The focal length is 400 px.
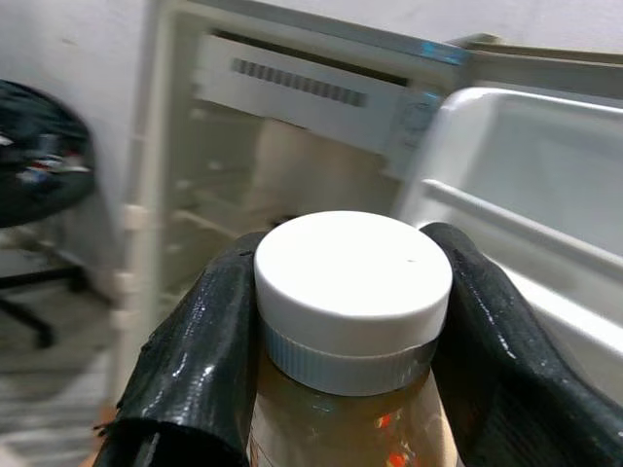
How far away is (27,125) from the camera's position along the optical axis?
1030 millimetres

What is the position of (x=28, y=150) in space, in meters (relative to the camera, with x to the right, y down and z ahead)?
(-0.734, -0.204, 1.020)

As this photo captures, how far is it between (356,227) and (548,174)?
0.278 metres

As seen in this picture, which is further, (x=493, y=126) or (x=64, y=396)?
(x=64, y=396)

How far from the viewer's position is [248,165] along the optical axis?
2.805 feet

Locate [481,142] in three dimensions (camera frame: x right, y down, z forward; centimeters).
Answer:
(13.6, -7.0, 31.8)

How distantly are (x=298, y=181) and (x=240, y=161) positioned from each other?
13.1cm

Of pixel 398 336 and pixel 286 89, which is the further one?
pixel 286 89

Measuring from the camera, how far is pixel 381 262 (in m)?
0.071

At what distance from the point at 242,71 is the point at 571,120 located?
0.447 metres

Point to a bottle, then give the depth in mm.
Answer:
(352, 292), 64 mm

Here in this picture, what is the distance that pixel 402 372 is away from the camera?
67 mm

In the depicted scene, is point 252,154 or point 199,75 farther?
point 252,154

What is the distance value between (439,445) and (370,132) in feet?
1.612

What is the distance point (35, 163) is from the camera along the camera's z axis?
3.326 feet

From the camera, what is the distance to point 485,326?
0.204ft

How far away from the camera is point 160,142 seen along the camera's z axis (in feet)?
1.995

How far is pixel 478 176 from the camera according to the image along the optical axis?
32.7cm
